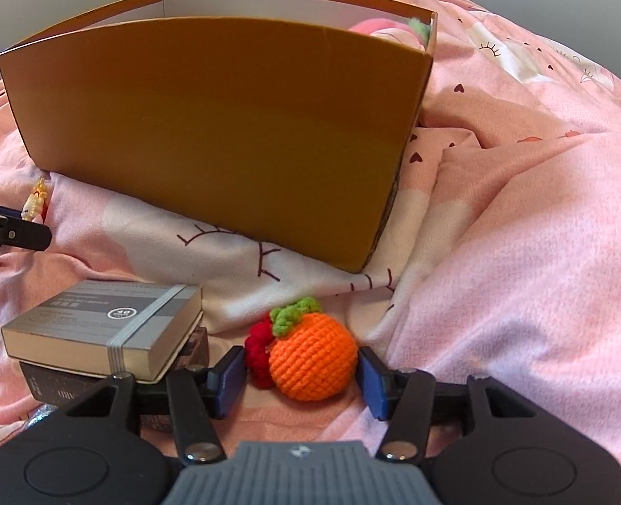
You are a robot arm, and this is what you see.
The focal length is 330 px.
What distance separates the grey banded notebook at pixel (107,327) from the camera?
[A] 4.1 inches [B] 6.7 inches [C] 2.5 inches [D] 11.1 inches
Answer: [A]
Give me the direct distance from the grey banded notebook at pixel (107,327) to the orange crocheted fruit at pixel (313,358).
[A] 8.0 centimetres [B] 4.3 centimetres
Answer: [A]
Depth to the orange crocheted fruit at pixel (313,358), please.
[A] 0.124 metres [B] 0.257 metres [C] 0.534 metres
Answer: [A]
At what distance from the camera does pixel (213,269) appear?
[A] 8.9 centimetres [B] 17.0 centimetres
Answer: [B]
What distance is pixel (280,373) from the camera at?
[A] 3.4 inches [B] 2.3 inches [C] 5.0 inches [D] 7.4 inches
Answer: [C]
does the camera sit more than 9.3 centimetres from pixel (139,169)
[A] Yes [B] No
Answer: [A]
